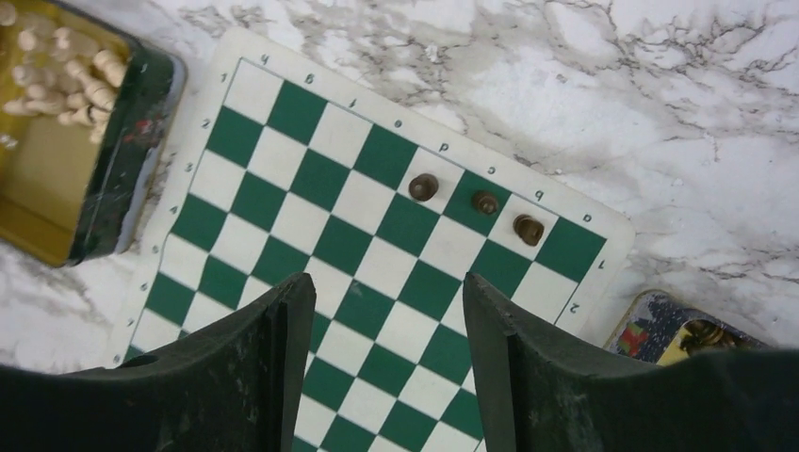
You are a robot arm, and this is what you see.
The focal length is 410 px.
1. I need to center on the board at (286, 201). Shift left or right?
left
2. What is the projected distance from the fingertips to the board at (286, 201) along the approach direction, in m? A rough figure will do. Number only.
0.14
